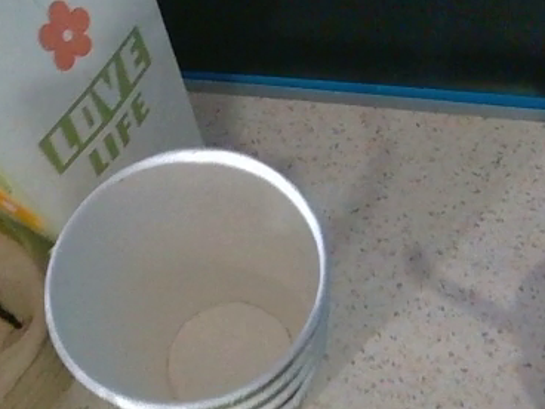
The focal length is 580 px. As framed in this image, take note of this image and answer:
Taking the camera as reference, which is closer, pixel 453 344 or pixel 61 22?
pixel 61 22

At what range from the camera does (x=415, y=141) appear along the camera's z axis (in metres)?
0.396

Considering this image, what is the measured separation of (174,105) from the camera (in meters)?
0.322

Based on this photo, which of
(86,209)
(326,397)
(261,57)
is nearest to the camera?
(86,209)

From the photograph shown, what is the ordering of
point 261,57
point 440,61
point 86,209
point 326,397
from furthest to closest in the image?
1. point 261,57
2. point 440,61
3. point 326,397
4. point 86,209

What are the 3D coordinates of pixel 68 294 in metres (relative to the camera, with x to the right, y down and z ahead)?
(-0.068, 0.030, 0.188)

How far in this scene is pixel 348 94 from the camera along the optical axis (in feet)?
1.396

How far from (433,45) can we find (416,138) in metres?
0.065

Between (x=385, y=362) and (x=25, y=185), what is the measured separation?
0.206m

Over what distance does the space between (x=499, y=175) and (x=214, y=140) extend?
0.191 metres

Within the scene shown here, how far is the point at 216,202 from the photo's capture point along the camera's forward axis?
22.1cm

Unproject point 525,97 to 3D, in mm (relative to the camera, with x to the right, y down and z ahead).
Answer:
(175, -74, 415)

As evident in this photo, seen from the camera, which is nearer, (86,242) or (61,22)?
(86,242)

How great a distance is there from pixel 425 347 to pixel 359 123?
16.3cm

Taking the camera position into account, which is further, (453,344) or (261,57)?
(261,57)

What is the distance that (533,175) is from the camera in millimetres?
373

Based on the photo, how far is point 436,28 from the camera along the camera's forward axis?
15.51 inches

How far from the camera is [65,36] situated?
0.232 metres

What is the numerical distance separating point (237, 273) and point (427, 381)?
12.8 centimetres

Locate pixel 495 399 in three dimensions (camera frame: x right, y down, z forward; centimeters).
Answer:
(11.7, 10.3, 30.1)

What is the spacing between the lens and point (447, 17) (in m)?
0.385

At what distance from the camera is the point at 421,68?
425mm

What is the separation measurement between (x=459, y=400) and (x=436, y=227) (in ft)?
0.347
